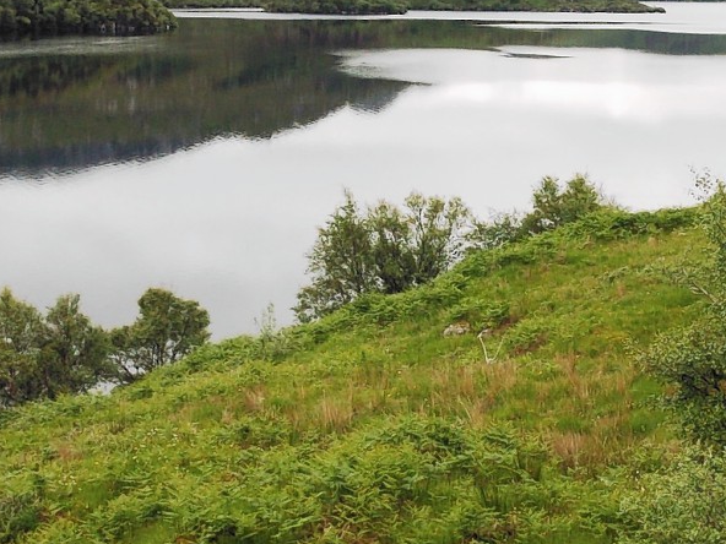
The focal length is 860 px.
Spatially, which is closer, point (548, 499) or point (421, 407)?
point (548, 499)

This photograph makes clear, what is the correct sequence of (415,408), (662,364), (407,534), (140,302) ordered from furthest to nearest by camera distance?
(140,302)
(415,408)
(407,534)
(662,364)

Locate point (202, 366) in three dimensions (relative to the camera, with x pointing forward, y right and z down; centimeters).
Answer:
(3152, -553, 337)

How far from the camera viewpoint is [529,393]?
2016 centimetres

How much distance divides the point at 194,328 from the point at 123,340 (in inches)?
141

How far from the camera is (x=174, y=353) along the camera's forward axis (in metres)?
47.2

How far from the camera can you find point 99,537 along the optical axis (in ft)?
56.2

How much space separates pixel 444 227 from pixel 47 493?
3380cm

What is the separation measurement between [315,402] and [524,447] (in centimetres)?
725

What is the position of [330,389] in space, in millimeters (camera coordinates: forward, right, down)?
(23545, -786, 3156)

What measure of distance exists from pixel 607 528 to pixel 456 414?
21.3 feet

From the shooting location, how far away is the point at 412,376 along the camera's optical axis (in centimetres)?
2339

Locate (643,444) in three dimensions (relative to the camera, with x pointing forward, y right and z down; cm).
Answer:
(1555, 520, 319)

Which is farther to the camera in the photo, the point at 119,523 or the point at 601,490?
the point at 119,523

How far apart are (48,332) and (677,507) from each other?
41201mm

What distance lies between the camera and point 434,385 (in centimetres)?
2201

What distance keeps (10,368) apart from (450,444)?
3170 cm

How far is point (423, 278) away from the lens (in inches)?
1911

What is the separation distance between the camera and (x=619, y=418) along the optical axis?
17.6 meters

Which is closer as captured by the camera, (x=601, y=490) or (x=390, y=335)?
(x=601, y=490)

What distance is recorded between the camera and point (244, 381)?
26278mm

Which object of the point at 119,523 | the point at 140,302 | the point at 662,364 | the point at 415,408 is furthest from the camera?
the point at 140,302

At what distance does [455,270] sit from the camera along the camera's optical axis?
34.7 m
